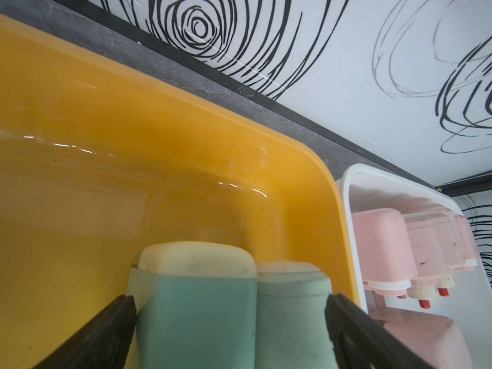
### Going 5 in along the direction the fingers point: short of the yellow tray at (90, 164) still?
No

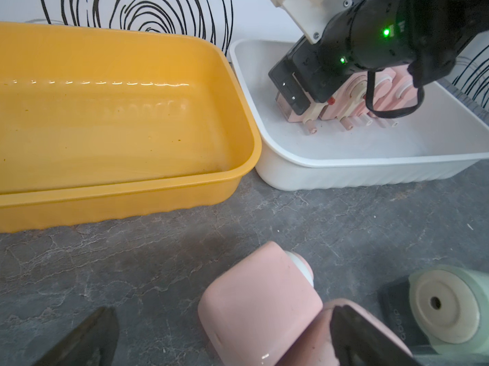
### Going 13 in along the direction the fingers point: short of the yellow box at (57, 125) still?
No

